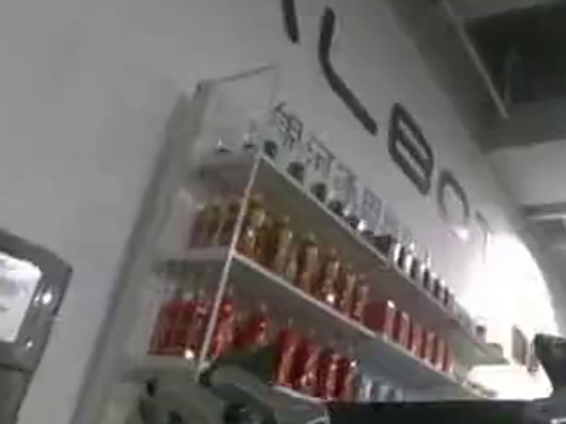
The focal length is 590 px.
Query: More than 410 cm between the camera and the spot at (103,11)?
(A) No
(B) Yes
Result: (A) No
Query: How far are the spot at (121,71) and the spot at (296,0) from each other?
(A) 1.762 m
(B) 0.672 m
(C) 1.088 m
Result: (C) 1.088 m
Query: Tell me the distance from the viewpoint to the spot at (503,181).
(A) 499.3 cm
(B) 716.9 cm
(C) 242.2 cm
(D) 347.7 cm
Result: (A) 499.3 cm
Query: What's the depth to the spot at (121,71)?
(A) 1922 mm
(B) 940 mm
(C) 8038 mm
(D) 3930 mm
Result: (A) 1922 mm
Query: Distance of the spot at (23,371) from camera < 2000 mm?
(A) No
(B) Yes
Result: (B) Yes
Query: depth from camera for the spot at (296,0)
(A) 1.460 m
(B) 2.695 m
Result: (B) 2.695 m
